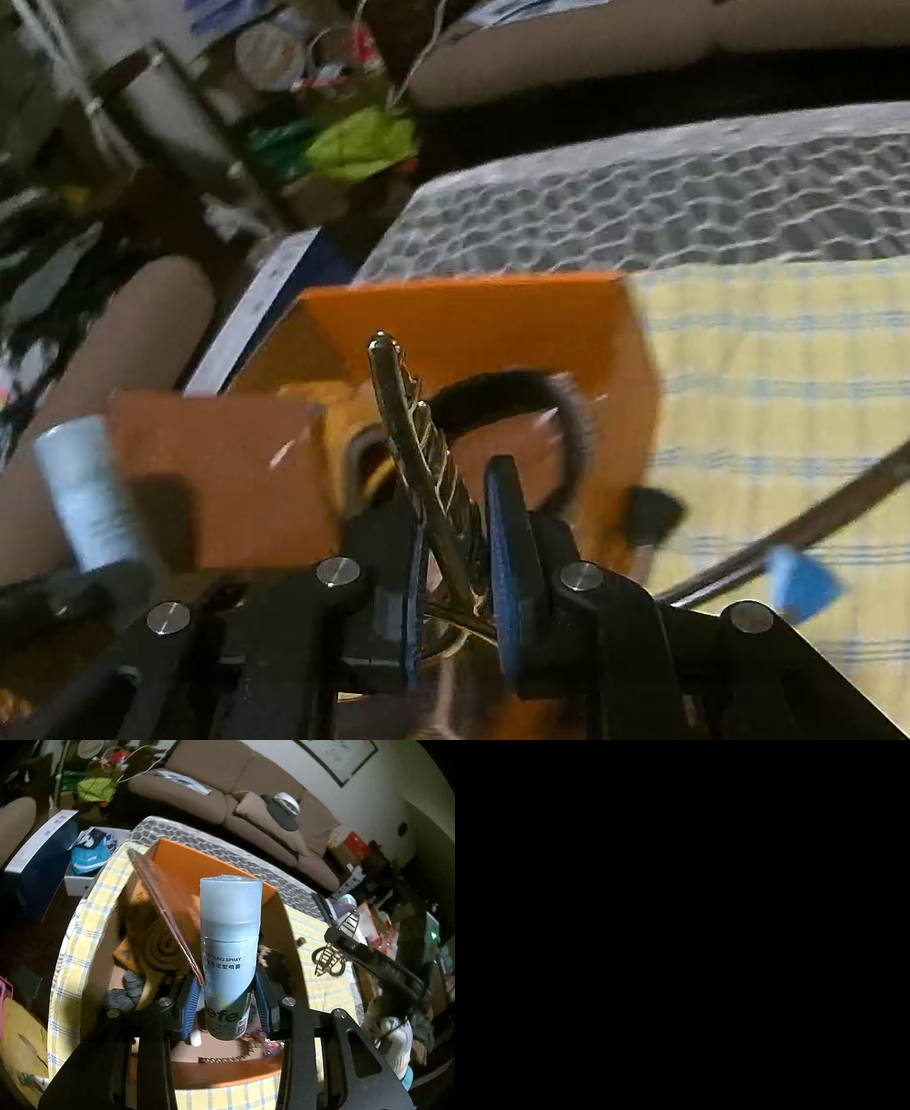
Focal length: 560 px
Question: If I drew a straight line from the long makeup brush @ (857, 508) to the surface at (896, 470), how long would it be, in mm?
Answer: 29 mm.

Question: How far back from the lens is the long makeup brush @ (857, 508), in mm?
Answer: 209 mm.

Question: The surface at (545, 536) is how far from the camera, in mm?
Answer: 95 mm.

Question: Work out how far the surface at (686, 26) is from the camera's viewpoint. [mm]
Answer: 725 mm.

Question: The surface at (489, 297) or the surface at (538, 256): which one is farther away from the camera?
Answer: The surface at (538, 256).

Question: What's the distance between the surface at (538, 256) and the surface at (686, 26), in mm?
Answer: 628 mm.

